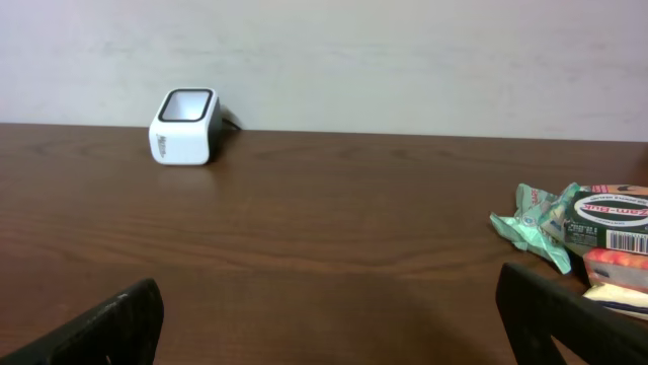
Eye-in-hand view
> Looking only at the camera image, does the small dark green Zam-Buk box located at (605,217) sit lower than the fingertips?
No
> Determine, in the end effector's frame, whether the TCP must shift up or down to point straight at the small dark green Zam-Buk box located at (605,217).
Down
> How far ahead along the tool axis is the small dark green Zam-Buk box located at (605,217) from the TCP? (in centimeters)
18 cm
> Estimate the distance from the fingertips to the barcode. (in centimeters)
31 cm
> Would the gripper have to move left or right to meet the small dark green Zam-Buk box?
Right
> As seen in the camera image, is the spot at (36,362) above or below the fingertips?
Below
